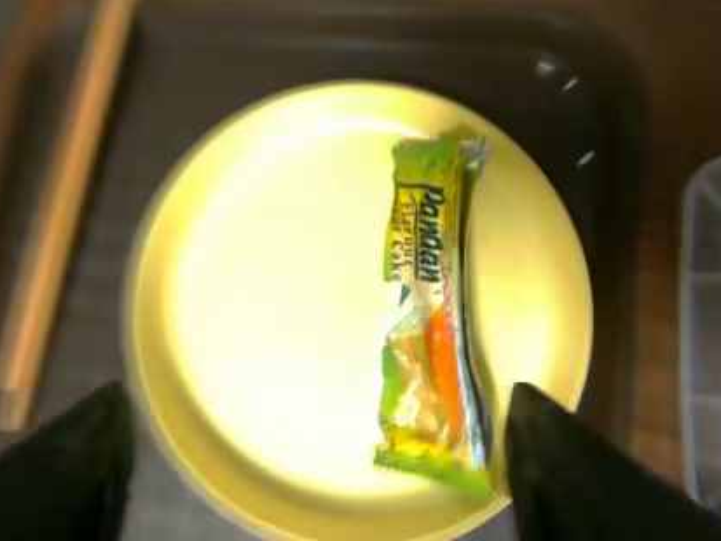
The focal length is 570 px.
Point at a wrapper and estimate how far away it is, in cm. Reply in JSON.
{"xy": [432, 341], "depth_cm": 22.2}
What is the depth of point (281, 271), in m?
0.256
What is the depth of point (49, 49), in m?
0.314
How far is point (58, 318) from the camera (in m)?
0.280
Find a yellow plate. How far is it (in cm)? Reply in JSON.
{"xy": [248, 297], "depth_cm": 25.7}
